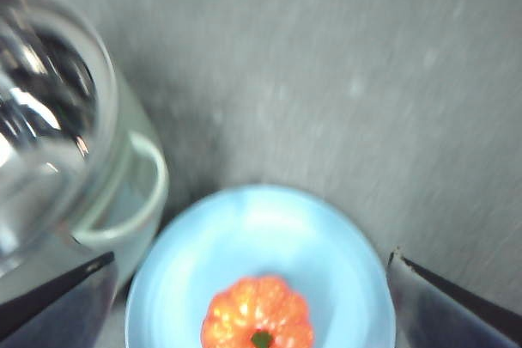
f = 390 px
With respect to the gripper, is the steamer near [118, 198] located on the left or on the right?
Left.
What is the lateral distance, with direction, from the gripper tips to the blue plate near [179, 310]?
Left 2.3 inches.
Under 10 inches from my fingertips to the orange pumpkin near [257, 330]? Reply YES or NO.
YES.
gripper pushed 9 inches where it points... still short of the steamer near [118, 198]? Reply YES or NO.
NO.
To aim at the blue plate near [179, 310], must I shift up or down in what my camera sees?
Down.
